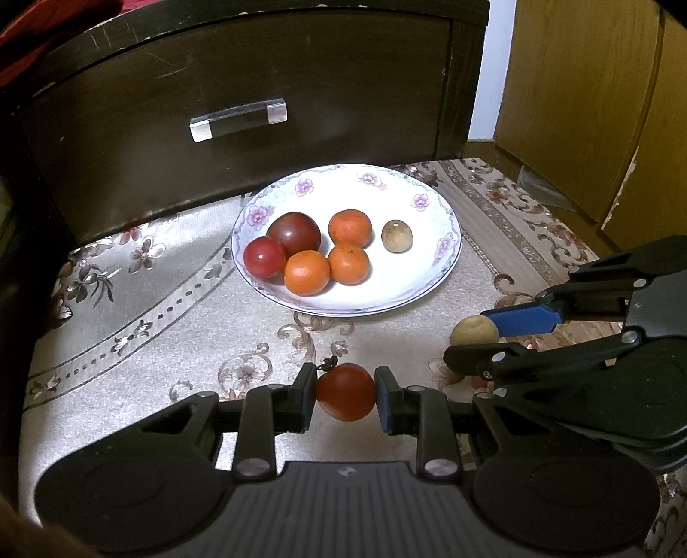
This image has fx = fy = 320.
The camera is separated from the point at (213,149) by 27.3 centimeters.
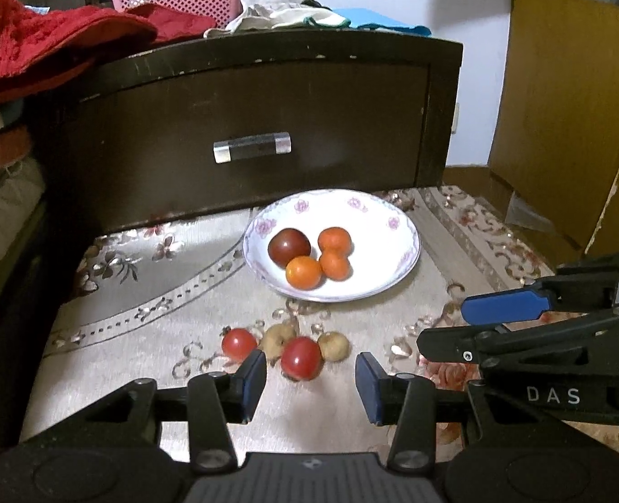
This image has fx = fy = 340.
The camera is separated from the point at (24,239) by 29.6 centimeters.
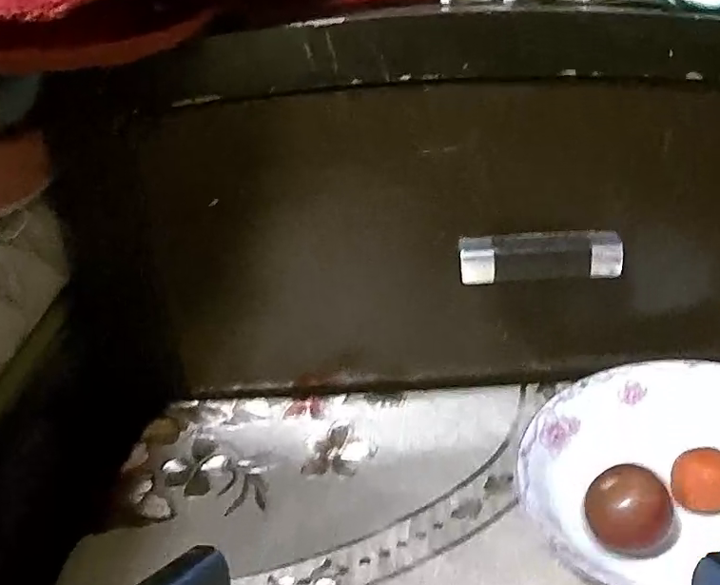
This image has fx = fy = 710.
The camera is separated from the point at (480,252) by 38.0 centimeters.
